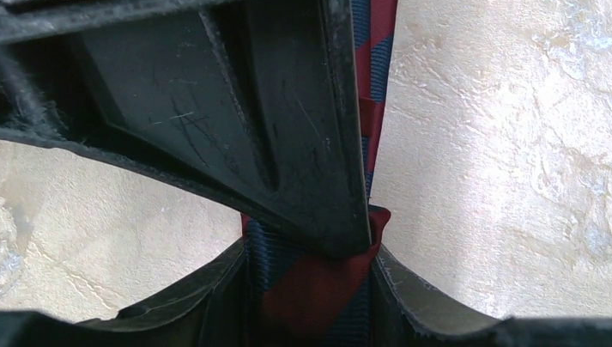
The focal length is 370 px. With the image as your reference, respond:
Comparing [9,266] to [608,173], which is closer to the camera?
[608,173]

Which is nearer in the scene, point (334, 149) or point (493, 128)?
point (334, 149)

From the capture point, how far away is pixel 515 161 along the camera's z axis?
0.14m

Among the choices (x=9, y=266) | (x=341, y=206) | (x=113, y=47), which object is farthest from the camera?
(x=9, y=266)

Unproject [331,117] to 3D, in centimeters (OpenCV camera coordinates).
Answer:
(0.5, -1.2, 7.7)

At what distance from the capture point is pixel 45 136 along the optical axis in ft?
0.25

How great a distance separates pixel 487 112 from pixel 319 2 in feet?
0.36

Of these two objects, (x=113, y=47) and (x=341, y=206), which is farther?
(x=341, y=206)

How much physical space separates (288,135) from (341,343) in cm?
6.6

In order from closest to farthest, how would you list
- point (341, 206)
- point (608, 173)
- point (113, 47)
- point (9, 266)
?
1. point (113, 47)
2. point (341, 206)
3. point (608, 173)
4. point (9, 266)

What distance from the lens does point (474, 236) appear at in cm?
14.6

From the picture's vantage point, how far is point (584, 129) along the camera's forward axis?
139mm

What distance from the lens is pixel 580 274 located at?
0.14 metres

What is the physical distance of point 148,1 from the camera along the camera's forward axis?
58 millimetres

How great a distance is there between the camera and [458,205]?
0.481ft

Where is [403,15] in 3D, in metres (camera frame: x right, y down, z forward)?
(0.040, -0.064, 0.149)

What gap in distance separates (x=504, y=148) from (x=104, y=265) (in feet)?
0.59

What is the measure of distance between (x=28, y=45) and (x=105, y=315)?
0.462 ft

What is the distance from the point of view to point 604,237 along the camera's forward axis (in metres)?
0.14

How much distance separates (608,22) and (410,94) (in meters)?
0.08

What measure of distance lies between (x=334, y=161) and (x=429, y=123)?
0.261ft

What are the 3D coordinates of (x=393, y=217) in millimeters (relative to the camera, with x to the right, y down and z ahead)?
(36, 18, 151)

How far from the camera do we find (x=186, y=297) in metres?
0.08
